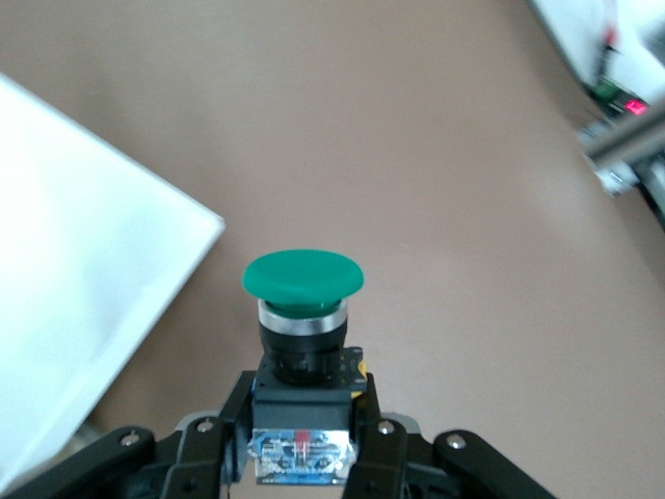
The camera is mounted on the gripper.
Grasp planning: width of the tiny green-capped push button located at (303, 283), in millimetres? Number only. 39
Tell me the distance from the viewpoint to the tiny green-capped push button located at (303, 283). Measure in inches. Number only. 5.0
